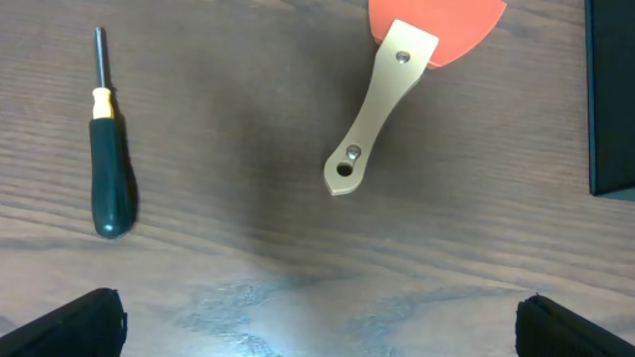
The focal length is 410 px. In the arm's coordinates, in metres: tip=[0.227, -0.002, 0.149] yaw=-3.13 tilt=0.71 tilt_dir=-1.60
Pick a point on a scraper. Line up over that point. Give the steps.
Scraper: pixel (435, 16)
Where the gripper would land: (310, 291)
Offset right in the image ≈ 0.084 m
Offset up in the image ≈ 0.189 m
Image right, in the arm's axes = (cos(yaw), sin(yaw)) = (cos(-3.13), sin(-3.13)) = (-1.000, -0.012)
Image up, in the arm's axes = (-sin(yaw), cos(yaw)) = (0.012, -1.000)
Move = offset right * image right + offset up * image up = 0.084 * (-1.000, -0.012) + 0.189 * (0.012, -1.000) = (-0.082, -0.190) m
New position = tip + move = (0.227, -0.002) + (-0.082, -0.190) = (0.145, -0.192) m
Distance to move = sqrt((-0.082)^2 + (-0.190)^2) = 0.207 m
Lined up before moving (within 0.02 m)? 0.207 >= 0.02, so no
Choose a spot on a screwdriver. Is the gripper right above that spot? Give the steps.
Screwdriver: pixel (111, 192)
Where the gripper would land: (310, 291)
Offset right in the image ≈ -0.123 m
Offset up in the image ≈ 0.057 m
Image right, in the arm's axes = (cos(yaw), sin(yaw)) = (cos(-3.13), sin(-3.13)) = (-1.000, -0.012)
Image up, in the arm's axes = (-sin(yaw), cos(yaw)) = (0.012, -1.000)
Move = offset right * image right + offset up * image up = -0.123 * (-1.000, -0.012) + 0.057 * (0.012, -1.000) = (0.124, -0.056) m
New position = tip + move = (0.227, -0.002) + (0.124, -0.056) = (0.351, -0.058) m
Distance to move = sqrt(0.124^2 + (-0.056)^2) = 0.136 m
Lined up (within 0.02 m)? 0.136 >= 0.02, so no
